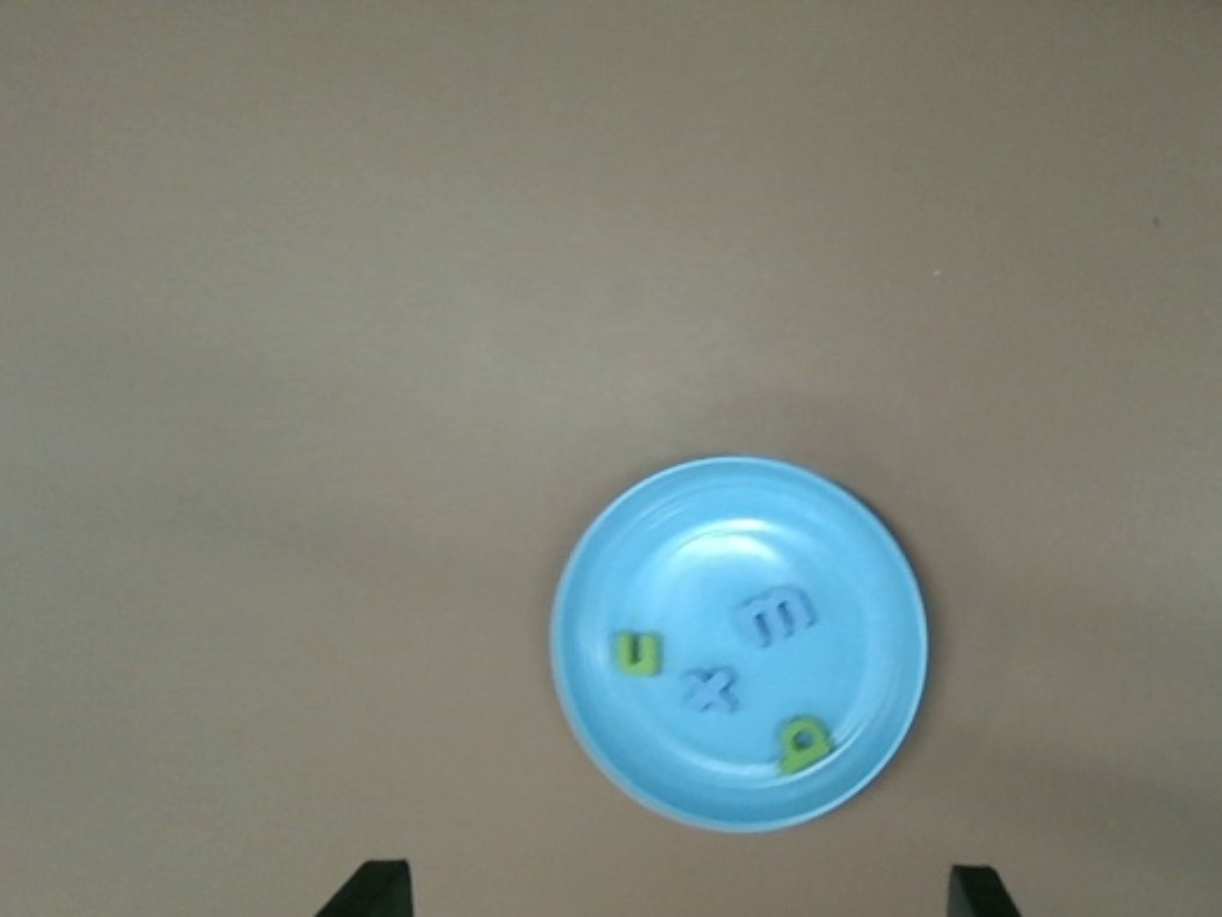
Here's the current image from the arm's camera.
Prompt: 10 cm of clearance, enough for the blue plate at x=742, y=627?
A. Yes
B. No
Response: B

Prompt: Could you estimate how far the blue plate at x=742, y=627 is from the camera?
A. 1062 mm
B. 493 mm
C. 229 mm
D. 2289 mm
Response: B

